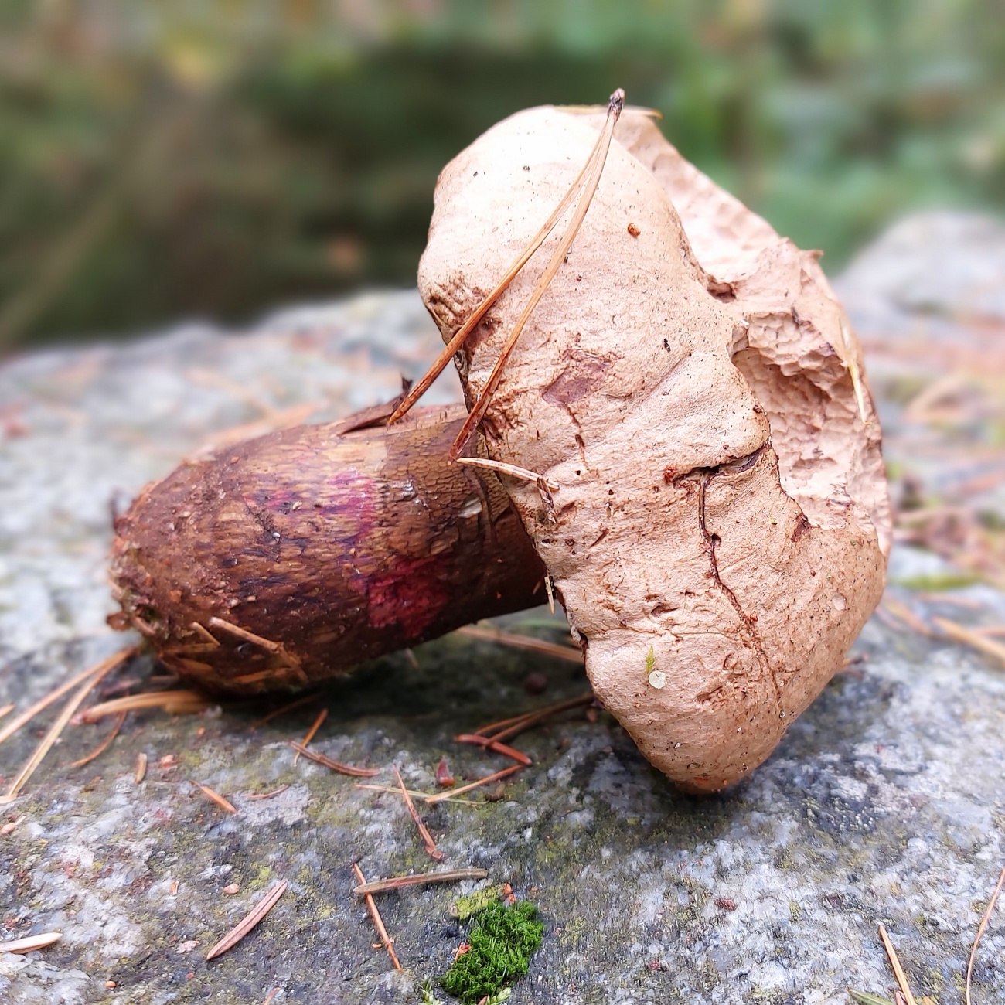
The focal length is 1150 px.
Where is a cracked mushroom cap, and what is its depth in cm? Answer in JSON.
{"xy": [670, 434], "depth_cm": 14.2}
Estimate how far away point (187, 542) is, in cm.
17.2
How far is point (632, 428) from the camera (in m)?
0.142
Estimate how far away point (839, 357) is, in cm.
16.9
